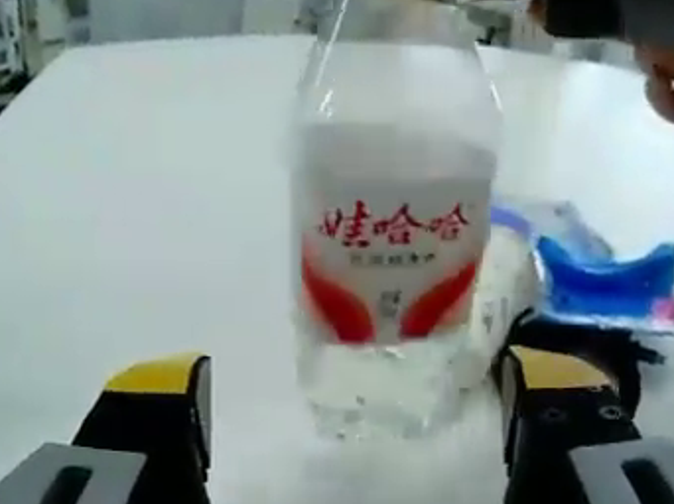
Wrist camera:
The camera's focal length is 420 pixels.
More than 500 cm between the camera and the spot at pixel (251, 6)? No
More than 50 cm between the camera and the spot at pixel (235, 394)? No
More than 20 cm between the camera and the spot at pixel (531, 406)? No
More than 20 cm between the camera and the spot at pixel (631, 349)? Yes
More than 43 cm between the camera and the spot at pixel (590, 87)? Yes
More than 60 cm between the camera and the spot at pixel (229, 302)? No
